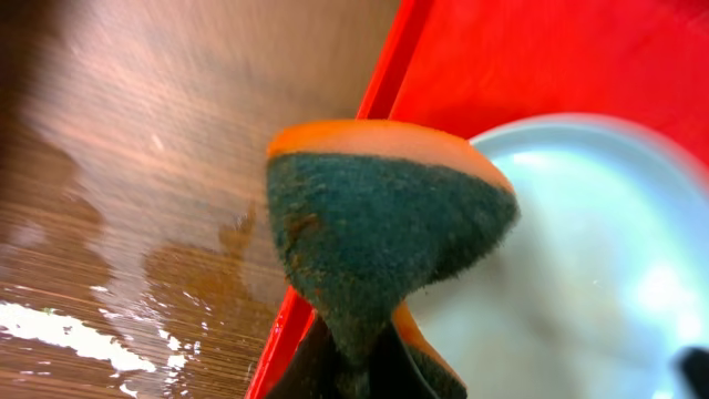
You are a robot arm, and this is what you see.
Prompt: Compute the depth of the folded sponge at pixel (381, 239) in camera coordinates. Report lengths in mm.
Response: About 72 mm.

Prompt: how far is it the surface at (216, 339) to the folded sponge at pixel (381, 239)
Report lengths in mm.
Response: About 113 mm.

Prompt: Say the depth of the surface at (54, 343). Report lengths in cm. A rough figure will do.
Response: About 14 cm.

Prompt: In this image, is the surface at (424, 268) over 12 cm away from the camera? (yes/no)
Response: No.

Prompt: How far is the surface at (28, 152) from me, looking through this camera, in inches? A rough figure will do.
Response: About 5 in.

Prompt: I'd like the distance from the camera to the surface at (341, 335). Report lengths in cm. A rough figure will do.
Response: About 7 cm.

